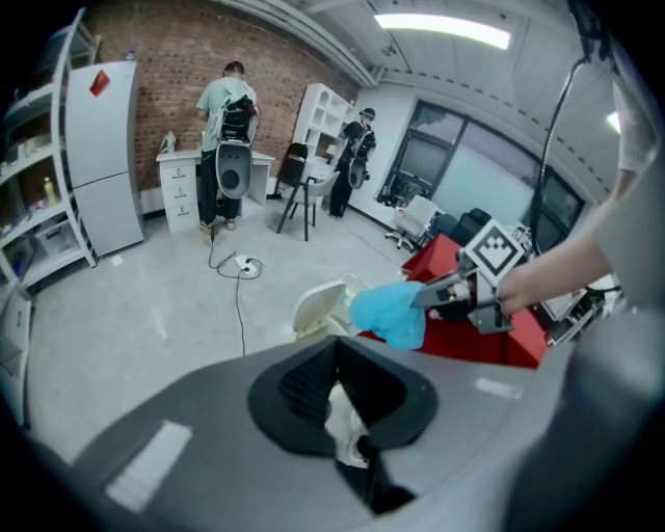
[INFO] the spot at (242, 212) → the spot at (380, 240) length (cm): 201
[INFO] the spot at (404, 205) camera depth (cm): 289
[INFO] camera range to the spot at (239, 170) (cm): 112
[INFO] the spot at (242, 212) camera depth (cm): 173
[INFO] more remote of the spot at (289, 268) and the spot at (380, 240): spot at (380, 240)
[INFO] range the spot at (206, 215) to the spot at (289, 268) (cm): 87
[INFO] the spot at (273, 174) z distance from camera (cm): 225
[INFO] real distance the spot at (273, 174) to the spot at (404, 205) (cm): 248
